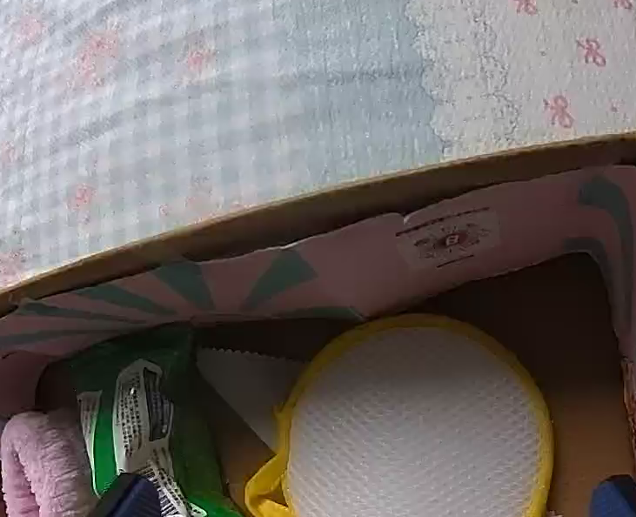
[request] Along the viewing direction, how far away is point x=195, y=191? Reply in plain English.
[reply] The range from the camera to point x=195, y=191 is 264 mm.
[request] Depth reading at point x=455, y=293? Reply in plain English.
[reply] Point x=455, y=293 has a depth from the camera of 204 mm.
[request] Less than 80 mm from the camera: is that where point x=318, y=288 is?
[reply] No.
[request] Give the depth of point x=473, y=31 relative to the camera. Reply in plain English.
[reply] The range from the camera to point x=473, y=31 is 228 mm.
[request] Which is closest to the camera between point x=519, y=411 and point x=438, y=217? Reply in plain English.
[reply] Between point x=519, y=411 and point x=438, y=217, the one that comes first in depth is point x=438, y=217.
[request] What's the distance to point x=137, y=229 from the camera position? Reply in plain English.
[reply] The depth of point x=137, y=229 is 275 mm.
